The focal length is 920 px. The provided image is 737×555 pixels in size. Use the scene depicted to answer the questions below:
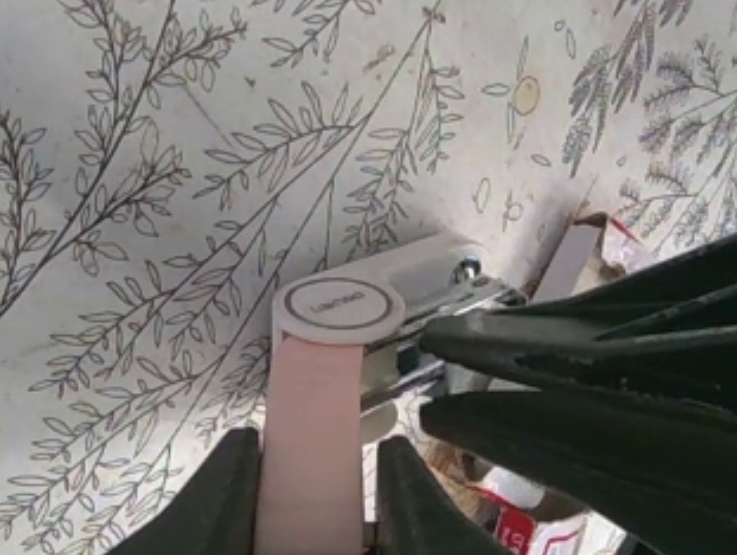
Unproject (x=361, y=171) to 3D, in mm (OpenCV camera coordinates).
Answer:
(-2, -22, 194)

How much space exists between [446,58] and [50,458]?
116 millimetres

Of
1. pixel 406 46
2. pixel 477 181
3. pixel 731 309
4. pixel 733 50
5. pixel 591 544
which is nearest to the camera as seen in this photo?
pixel 731 309

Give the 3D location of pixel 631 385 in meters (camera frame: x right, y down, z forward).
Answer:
(0.040, 0.017, 0.142)

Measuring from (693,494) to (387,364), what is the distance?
0.062 metres

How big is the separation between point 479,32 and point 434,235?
0.046 metres

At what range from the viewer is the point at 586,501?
156 millimetres

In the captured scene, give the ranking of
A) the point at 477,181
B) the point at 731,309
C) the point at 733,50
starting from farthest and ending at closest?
the point at 733,50 > the point at 477,181 > the point at 731,309

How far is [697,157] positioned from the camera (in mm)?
286

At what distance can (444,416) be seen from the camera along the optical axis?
175 mm

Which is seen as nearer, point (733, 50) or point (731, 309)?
point (731, 309)

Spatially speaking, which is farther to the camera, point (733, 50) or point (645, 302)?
point (733, 50)

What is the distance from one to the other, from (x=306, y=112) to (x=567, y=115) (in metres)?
0.084

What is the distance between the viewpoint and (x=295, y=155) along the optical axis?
181 millimetres

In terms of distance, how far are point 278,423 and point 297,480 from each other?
0.014m

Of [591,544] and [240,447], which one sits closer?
[240,447]

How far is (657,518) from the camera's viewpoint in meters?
0.143

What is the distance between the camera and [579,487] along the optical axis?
6.11 inches

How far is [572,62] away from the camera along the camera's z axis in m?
0.232

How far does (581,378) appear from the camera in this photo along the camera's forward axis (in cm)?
14.8

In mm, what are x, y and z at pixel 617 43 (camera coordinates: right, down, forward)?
(64, -60, 243)

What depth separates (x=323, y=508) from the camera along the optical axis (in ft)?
0.431

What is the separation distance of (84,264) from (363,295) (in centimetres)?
5.4
